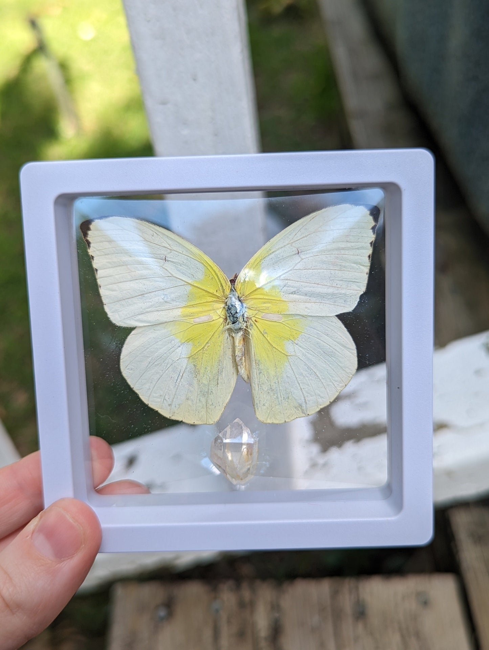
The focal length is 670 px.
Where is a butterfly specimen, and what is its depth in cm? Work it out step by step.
Pixel: (234, 314)
Edges: (109, 314), (356, 303)
Size in the image = √((356 − 109)² + (314 − 303)²) = 247 px
True size ≈ 5.9 cm
Distance from the camera = focal length × true size ÷ size in the image = 670 × 5.9 ÷ 247 = 16.0 cm
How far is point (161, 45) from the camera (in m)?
0.185
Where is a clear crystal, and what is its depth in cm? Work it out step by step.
Pixel: (235, 452)
Edges: (232, 422), (238, 484)
Size in the image = √((238 − 232)² + (484 − 422)²) = 62 px
True size ≈ 1.6 cm
Distance from the camera = focal length × true size ÷ size in the image = 670 × 1.6 ÷ 62 = 17.3 cm
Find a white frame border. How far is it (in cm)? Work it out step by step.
Pixel: (264, 513)
Edges: (23, 220), (429, 461)
Size in the image = √((429 − 23)² + (461 − 220)²) = 472 px
True size ≈ 11.2 cm
Distance from the camera = focal length × true size ÷ size in the image = 670 × 11.2 ÷ 472 = 15.9 cm
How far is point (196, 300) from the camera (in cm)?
16.2
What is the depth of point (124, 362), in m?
0.166
